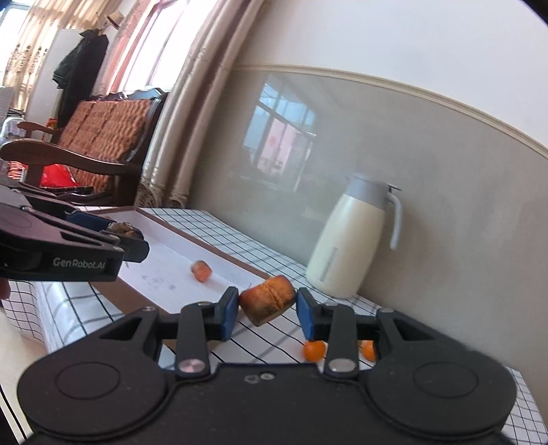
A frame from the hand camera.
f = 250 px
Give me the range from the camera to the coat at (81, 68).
It's 1453 millimetres away.
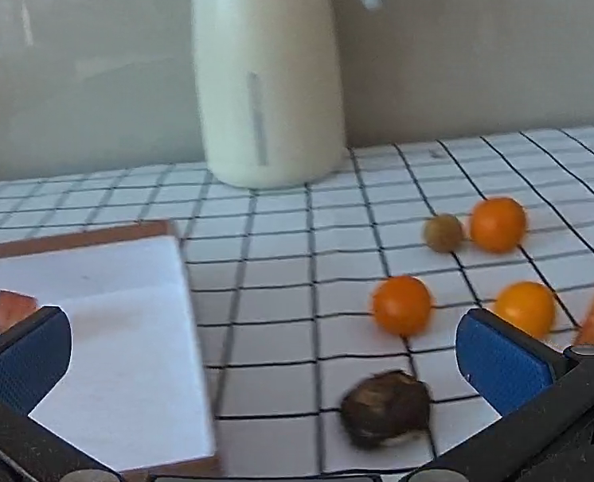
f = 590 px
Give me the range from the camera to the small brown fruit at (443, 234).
It's 386 millimetres away.
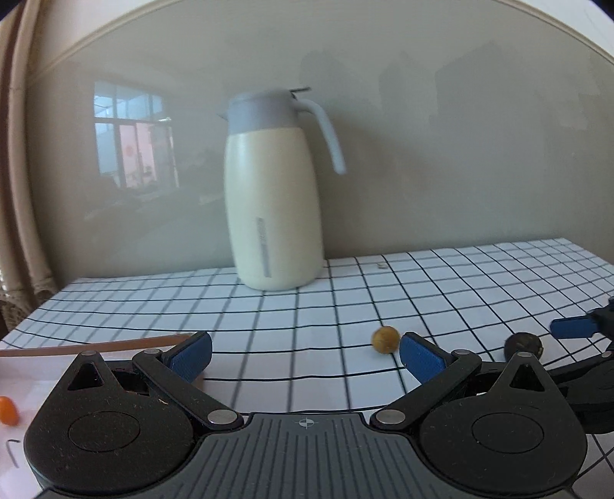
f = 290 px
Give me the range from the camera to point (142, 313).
It's 364 millimetres away.
